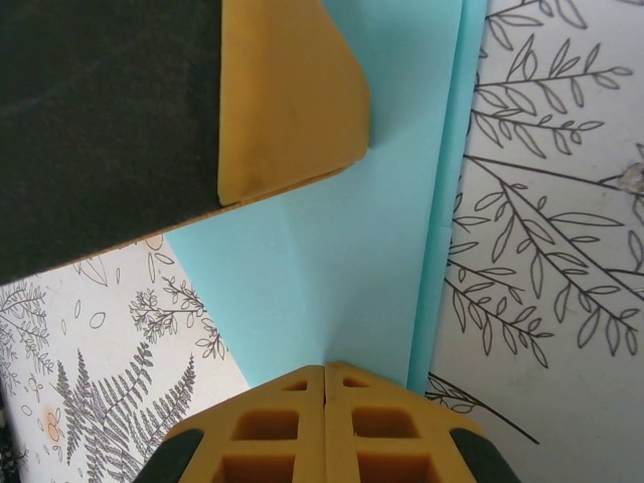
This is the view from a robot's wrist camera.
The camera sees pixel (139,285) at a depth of 13.1 cm.
